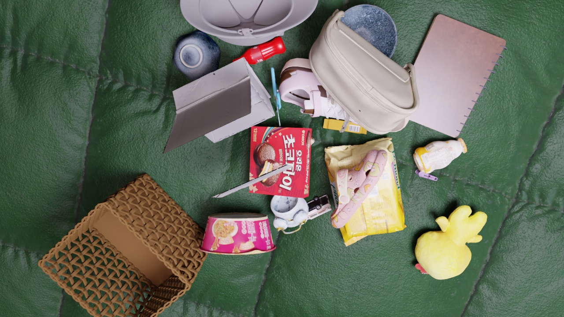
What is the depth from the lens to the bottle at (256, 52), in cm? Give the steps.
Opposite edges: (234, 61), (283, 40)
Real size parallel to the image plane ~ 11.7 cm
Size in the image = sqrt((283 - 234)**2 + (61 - 40)**2) = 53 px
Focal length ~ 400 px
Distance from the camera = focal length * real size / size in the image = 400 * 11.7 / 53 = 88.3 cm
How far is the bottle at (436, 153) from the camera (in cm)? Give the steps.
Opposite edges: (415, 164), (465, 144)
Real size parallel to the image plane ~ 12.1 cm
Size in the image = sqrt((465 - 415)**2 + (164 - 144)**2) = 54 px
Distance from the camera = focal length * real size / size in the image = 400 * 12.1 / 54 = 89.6 cm
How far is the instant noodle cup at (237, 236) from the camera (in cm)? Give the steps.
Opposite edges: (199, 248), (275, 245)
Real size parallel to the image plane ~ 17.6 cm
Size in the image = sqrt((275 - 199)**2 + (248 - 245)**2) = 76 px
Distance from the camera = focal length * real size / size in the image = 400 * 17.6 / 76 = 92.6 cm
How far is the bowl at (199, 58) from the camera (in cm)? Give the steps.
Opposite edges: (196, 30), (196, 79)
Real size parallel to the image plane ~ 10.8 cm
Size in the image = 79 - 30 = 49 px
Distance from the camera = focal length * real size / size in the image = 400 * 10.8 / 49 = 88.2 cm
